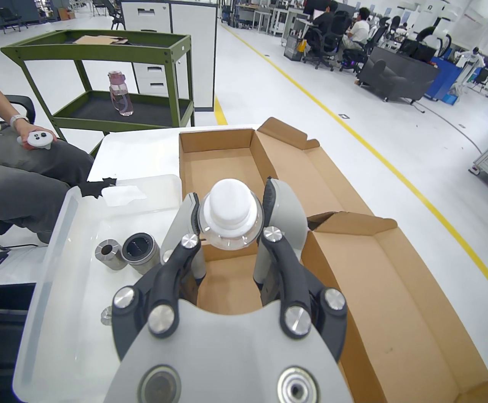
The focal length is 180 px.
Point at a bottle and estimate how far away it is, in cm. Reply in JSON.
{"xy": [119, 92], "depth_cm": 93.5}
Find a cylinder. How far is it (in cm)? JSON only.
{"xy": [107, 252], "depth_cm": 30.9}
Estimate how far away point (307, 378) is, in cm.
4.5
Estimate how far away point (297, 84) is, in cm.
282.9
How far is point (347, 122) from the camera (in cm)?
214.8
